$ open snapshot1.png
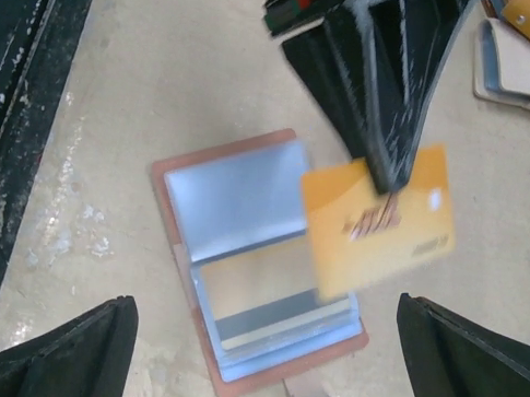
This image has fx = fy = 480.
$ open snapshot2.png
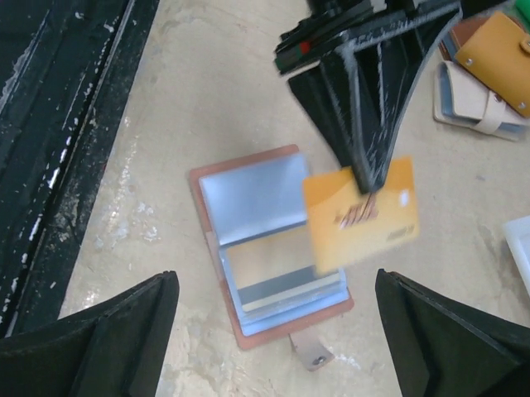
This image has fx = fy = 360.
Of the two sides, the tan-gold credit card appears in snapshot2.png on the right.
